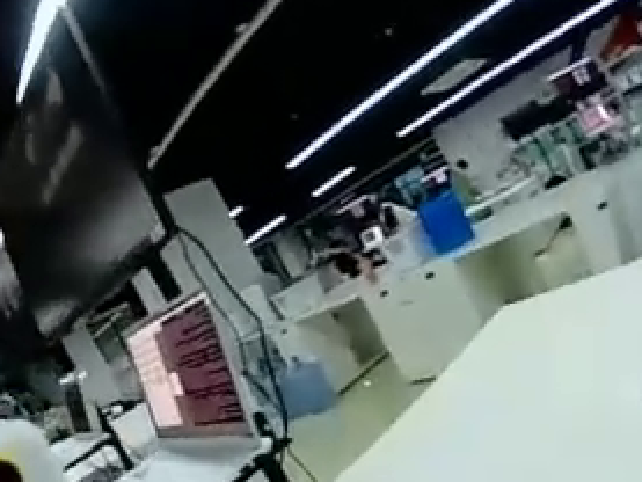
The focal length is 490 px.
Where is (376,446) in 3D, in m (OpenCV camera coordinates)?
(0.105, 0.346, 0.782)

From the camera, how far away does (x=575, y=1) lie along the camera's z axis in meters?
4.911

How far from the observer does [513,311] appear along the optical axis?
44.76 inches

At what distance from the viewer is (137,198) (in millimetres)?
517

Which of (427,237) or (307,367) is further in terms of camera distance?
(307,367)

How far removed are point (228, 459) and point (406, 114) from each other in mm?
5586

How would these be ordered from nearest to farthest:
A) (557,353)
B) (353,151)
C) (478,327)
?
(557,353), (478,327), (353,151)

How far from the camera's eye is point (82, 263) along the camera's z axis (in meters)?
0.656

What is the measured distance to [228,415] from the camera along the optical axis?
663 mm

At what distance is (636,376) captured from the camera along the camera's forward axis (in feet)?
1.760

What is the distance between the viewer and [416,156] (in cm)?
564.8

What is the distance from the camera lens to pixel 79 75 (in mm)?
522

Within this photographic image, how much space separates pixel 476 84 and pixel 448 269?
3.772 meters

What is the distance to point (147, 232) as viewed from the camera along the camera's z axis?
52.2 cm

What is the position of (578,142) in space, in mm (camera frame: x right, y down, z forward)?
(2810, -1144, 4691)

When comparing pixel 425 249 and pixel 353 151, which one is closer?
pixel 425 249

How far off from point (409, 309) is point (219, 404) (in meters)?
2.499

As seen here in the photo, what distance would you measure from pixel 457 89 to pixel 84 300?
579.3 cm

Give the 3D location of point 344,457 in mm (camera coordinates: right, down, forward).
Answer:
(165, 1221, 2588)

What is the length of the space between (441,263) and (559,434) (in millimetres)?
2305

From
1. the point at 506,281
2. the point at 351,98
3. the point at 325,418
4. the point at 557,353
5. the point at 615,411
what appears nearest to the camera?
the point at 615,411

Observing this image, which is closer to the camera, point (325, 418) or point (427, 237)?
point (427, 237)

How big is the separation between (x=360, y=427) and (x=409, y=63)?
145.40 inches
